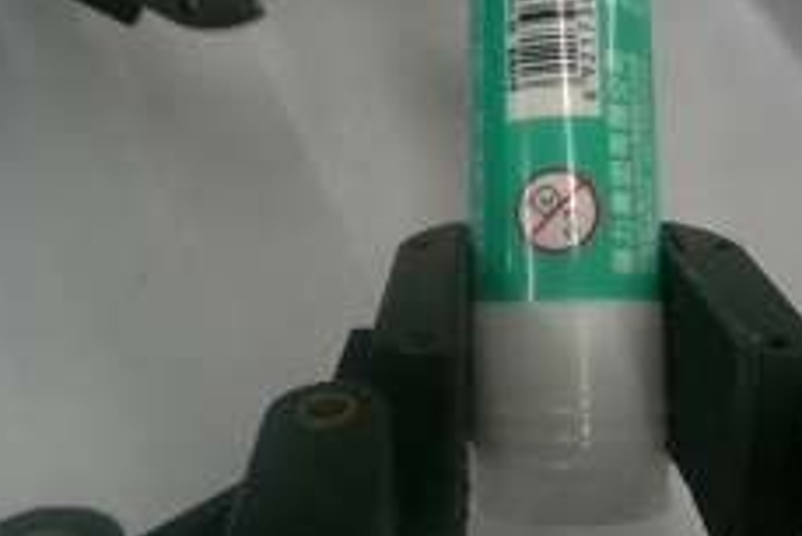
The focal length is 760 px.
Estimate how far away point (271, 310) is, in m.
0.175
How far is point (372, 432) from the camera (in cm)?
6.7
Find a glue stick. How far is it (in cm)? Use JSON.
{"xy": [565, 317], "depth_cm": 8.7}
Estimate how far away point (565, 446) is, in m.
0.084
